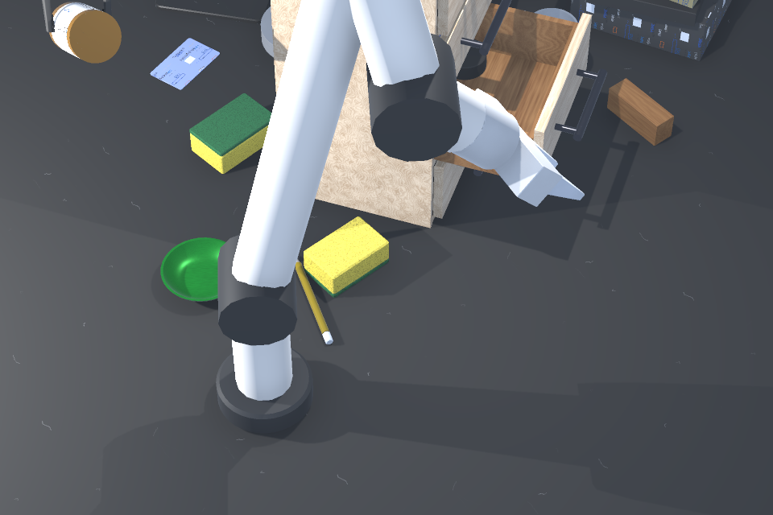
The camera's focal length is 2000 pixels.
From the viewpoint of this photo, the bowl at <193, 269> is 2.44 m away.
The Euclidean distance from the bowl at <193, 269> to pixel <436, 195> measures 0.31 m.
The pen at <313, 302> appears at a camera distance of 2.40 m.
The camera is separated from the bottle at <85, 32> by 2.24 m.
